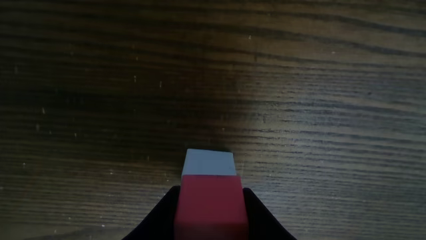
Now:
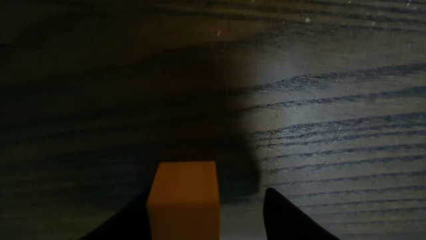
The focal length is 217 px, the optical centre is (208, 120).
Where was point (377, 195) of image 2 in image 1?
out of view
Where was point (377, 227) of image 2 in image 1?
out of view
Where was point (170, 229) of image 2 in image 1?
out of view
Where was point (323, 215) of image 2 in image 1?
out of view
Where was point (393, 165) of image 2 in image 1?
out of view
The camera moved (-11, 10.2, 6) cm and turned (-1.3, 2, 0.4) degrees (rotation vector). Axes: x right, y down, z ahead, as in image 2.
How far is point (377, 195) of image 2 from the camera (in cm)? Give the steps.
Match in image 1: out of view, so can't triangulate
Depth by eye ≈ 10.7 cm
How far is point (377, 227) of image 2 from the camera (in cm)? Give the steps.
Match in image 1: out of view, so can't triangulate
Depth by eye ≈ 11.5 cm
